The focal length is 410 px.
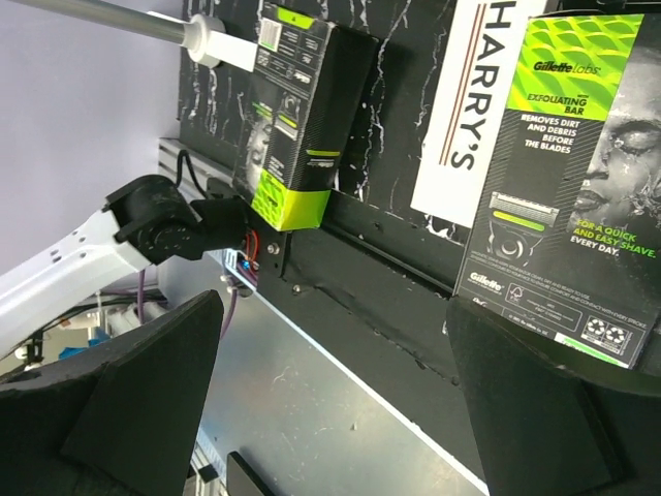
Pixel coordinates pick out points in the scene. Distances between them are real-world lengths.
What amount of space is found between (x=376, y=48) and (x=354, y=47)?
2.6 centimetres

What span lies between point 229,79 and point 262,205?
222mm

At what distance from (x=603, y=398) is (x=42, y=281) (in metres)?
0.457

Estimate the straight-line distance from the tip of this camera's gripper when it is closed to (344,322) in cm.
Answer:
25.5

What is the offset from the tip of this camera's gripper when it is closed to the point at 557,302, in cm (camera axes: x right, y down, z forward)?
(11.4, 0.6, 5.4)

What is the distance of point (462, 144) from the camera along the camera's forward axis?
0.833 ft

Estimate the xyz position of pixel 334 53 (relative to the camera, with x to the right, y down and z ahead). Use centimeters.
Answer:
(0.0, -15.4, 31.2)

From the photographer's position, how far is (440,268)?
330mm

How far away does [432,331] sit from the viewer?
12.80 inches

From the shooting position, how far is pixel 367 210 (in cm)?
38.4

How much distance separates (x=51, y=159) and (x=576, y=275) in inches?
27.87

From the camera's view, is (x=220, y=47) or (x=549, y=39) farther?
(x=220, y=47)

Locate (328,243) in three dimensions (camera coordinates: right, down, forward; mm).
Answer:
(-6, -9, 407)

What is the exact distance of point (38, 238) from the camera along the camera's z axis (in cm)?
64.3

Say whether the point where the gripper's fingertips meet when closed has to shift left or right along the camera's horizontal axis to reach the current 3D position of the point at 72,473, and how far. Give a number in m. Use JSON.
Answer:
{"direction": "left", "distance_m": 0.043}

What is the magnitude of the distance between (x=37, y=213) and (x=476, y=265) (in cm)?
67.9

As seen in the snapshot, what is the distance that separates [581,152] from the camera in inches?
7.41

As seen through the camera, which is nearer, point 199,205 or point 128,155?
point 199,205

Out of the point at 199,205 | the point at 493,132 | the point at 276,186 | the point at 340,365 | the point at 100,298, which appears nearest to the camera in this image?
the point at 493,132

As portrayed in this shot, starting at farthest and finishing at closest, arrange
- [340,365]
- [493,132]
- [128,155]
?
[128,155], [340,365], [493,132]

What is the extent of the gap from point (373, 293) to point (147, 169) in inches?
21.03

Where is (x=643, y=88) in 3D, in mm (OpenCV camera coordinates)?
(130, -69, 168)

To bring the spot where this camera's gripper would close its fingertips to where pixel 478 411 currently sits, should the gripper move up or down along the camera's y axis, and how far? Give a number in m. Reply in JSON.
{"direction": "down", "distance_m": 0.027}

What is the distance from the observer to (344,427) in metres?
0.418

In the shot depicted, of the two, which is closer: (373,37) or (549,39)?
(549,39)

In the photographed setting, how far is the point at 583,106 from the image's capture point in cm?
18.6

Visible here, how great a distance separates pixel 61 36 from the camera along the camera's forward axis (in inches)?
22.07
